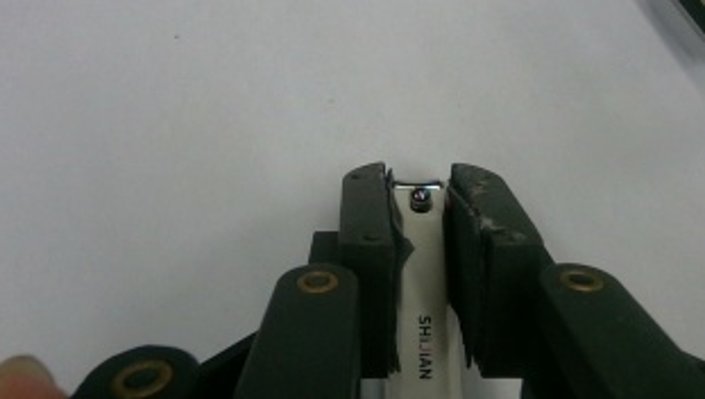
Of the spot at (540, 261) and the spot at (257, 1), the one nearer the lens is the spot at (540, 261).
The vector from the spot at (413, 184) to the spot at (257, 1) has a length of 7.1 centimeters.
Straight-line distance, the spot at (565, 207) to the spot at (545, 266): 4.0 centimeters.
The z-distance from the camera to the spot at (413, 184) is 9.6 centimeters.
